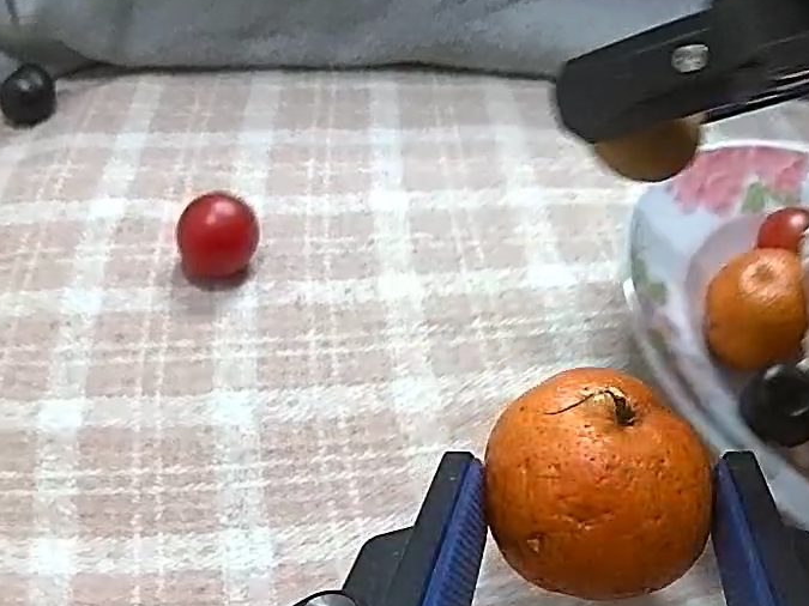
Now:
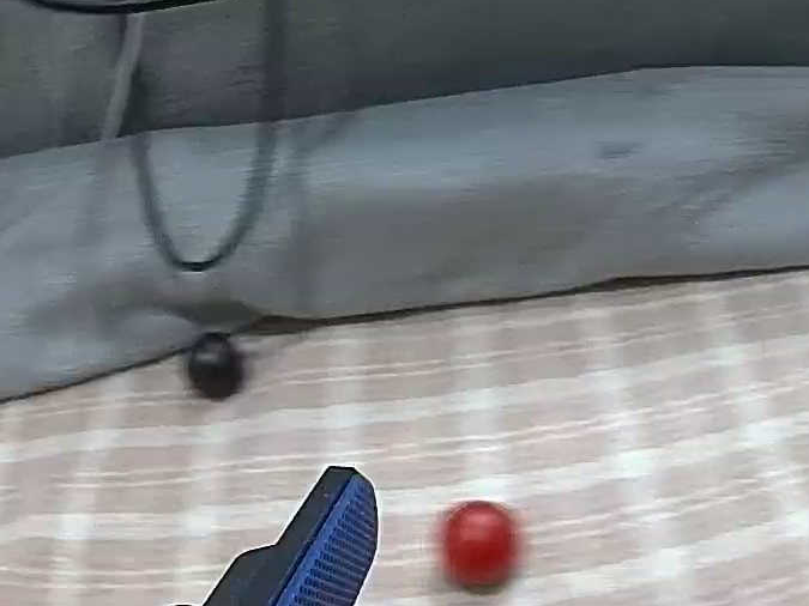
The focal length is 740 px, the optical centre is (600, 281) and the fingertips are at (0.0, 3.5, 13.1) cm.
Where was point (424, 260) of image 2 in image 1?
[234, 16]
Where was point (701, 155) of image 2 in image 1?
out of view
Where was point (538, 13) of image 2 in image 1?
out of view
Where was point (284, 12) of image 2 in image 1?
out of view
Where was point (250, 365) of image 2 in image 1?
[60, 100]
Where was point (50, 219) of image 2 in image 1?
out of view
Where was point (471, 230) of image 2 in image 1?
out of view
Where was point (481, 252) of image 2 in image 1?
[287, 14]
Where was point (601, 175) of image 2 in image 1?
out of view
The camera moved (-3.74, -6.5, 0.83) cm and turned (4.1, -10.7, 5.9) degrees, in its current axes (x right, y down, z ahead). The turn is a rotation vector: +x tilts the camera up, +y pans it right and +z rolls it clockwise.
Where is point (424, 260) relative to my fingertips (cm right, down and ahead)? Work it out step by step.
In image 1: (234, 16)
Lens distortion: too large to triangulate
Depth ≈ 27.3 cm
Right of the camera = (x - centre x) * depth / focal length = (424 - 600) * 27.3 / 740 = -6.5 cm
Down from the camera = (y - centre y) * depth / focal length = (260 - 281) * 27.3 / 740 = -0.8 cm
Offset = (right, down, depth) - fingertips = (-6.5, -0.8, 27.3) - (0.0, 3.5, 13.1) = (-6.5, -4.3, 14.2) cm
Between the fingers? no
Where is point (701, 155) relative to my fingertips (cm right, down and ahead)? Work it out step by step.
In image 1: out of view, so can't triangulate
Depth ≈ 29.5 cm
Right of the camera = (x - centre x) * depth / focal length = (701 - 600) * 29.5 / 740 = 4.0 cm
Down from the camera = (y - centre y) * depth / focal length = (155 - 281) * 29.5 / 740 = -5.0 cm
Offset = (right, down, depth) - fingertips = (4.0, -5.0, 29.5) - (0.0, 3.5, 13.1) = (4.0, -8.5, 16.4) cm
Between the fingers? no
